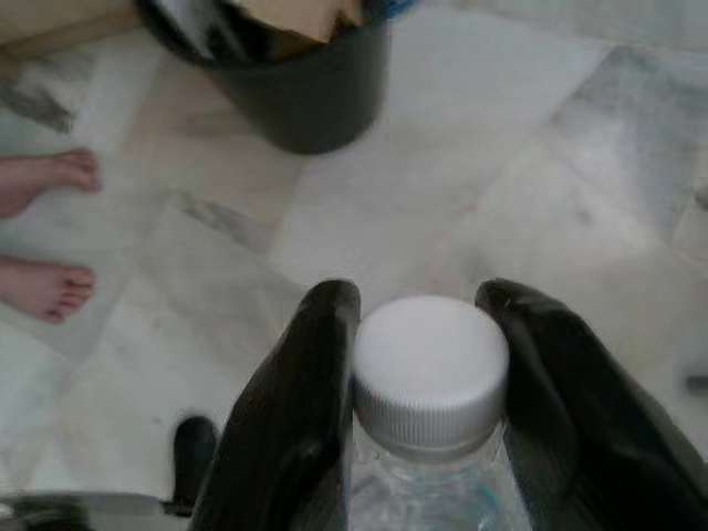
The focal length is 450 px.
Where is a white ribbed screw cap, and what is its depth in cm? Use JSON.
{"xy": [430, 377], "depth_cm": 7.1}
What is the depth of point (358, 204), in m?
0.707
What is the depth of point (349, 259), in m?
0.696
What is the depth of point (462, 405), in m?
0.069
